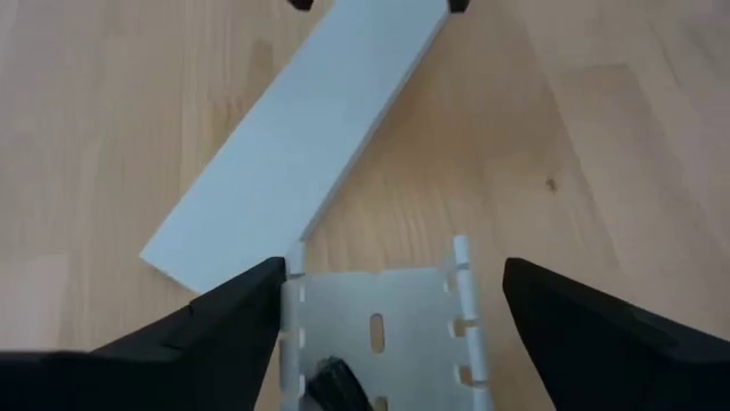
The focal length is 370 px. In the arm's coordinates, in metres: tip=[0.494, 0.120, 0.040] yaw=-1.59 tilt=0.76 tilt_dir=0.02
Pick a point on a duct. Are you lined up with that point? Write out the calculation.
Duct: pixel (376, 332)
Going straight down, the gripper lands at: (398, 293)
Offset right in the image ~ -0.009 m
Offset up in the image ~ -0.014 m
Image right, in the arm's axes = (cos(yaw), sin(yaw)) = (cos(-1.59), sin(-1.59)) = (-0.019, -1.000)
Image up, in the arm's axes = (-sin(yaw), cos(yaw)) = (1.000, -0.019)
Move = offset right * image right + offset up * image up = -0.009 * (-0.019, -1.000) + (-0.014) * (1.000, -0.019) = (-0.014, 0.009) m
New position = tip + move = (0.494, 0.120) + (-0.014, 0.009) = (0.480, 0.129) m
Length of the move = sqrt((-0.014)**2 + 0.009**2) = 0.017 m
Lined up (within 0.02 m)? 0.017 < 0.02, so yes
